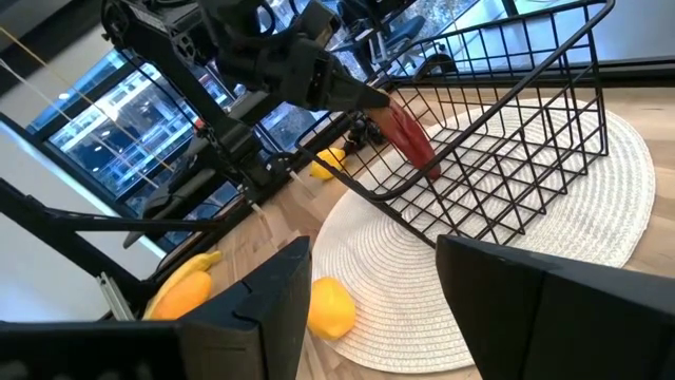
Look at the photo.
the red chili near (410, 137) depth estimate ... 1.3 feet
farther one between pixel (422, 311) and pixel (39, 168) ... pixel (39, 168)
pixel (17, 21) depth (from camera) ... 7.9 feet
